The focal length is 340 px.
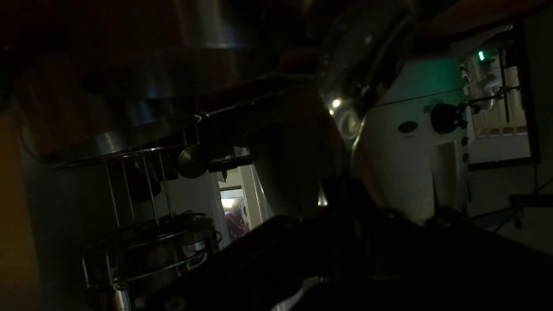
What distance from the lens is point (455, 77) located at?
279 millimetres

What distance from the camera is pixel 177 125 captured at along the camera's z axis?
21.9 centimetres

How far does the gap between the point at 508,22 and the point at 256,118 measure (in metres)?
0.220

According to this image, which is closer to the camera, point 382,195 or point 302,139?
point 382,195

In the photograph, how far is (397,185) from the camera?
27.4 centimetres

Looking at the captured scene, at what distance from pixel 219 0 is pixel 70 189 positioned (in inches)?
17.07

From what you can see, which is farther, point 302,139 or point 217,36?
point 302,139

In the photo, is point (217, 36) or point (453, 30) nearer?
point (217, 36)

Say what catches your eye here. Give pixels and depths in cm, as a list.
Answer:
- silver spoon [365, 47]: 11.4 cm

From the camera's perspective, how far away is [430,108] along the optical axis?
0.262 m

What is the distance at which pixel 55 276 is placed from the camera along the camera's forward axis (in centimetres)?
39.9

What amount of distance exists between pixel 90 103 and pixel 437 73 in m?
0.247

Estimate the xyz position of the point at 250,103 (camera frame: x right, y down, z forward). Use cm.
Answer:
(-2.6, -5.2, 34.1)

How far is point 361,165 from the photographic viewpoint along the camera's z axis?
10.68 inches

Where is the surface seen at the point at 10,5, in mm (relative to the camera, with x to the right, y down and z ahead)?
(-82, -46, 106)

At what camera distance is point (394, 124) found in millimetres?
261

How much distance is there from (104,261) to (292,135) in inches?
9.09

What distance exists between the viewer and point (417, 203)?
0.923ft
